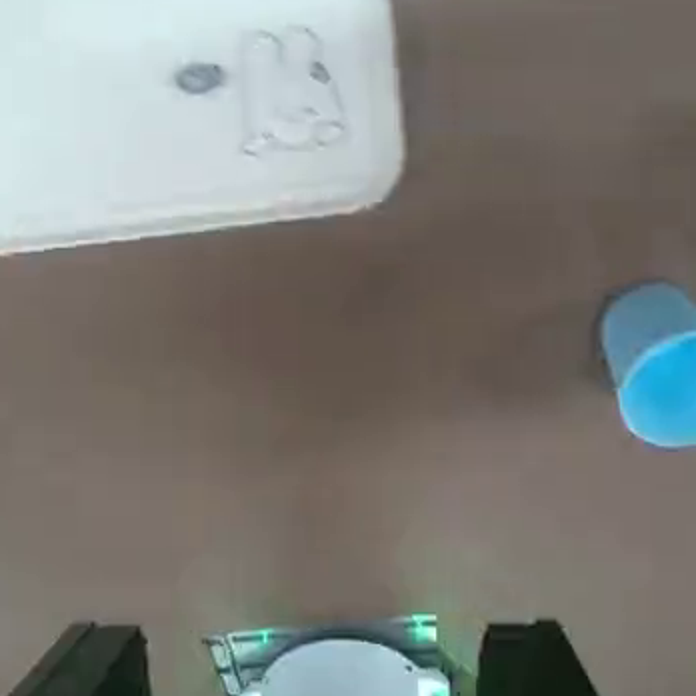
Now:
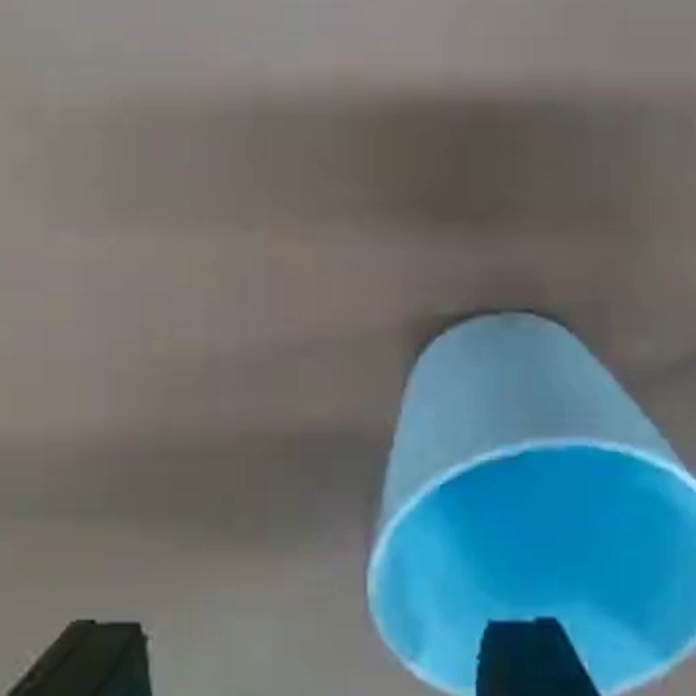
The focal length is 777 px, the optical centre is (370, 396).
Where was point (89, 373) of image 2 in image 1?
[454, 330]
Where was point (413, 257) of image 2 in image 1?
[606, 260]
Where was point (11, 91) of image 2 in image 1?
[437, 213]
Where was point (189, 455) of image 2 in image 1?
[497, 364]
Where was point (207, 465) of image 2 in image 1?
[505, 367]
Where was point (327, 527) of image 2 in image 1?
[561, 392]
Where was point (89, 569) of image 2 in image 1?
[440, 429]
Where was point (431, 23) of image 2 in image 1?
[616, 166]
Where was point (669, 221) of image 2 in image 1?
out of view
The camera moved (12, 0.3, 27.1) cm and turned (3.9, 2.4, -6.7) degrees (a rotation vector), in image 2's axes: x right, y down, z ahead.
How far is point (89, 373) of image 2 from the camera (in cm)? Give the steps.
Match in image 1: (454, 330)
Lens distortion: small
With the camera's turn undone = (454, 330) rotated by (-3.9, -2.4, 6.7) degrees = (425, 391)
Disparity in x = 425 − 89 = 336 px
Pixels from centre = 425 − 370 = 55 px
Depth = (focal length × move right − pixels from centre × move ahead) / disparity = (777 × 12 − 55 × 27.1) / 336 = (9324 − 1490.5) / 336 = 7833.5 / 336 = 23.3 cm
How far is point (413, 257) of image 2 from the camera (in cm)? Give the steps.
Match in image 1: (606, 260)
Lens distortion: small
With the camera's turn undone = (606, 260) rotated by (-3.9, -2.4, 6.7) degrees = (580, 341)
Disparity in x = 580 − 413 = 167 px
Pixels from centre = 580 − 370 = 210 px
Depth = (focal length × move right − pixels from centre × move ahead) / disparity = (777 × 12 − 210 × 27.1) / 167 = (9324 − 5691) / 167 = 3633 / 167 = 21.8 cm
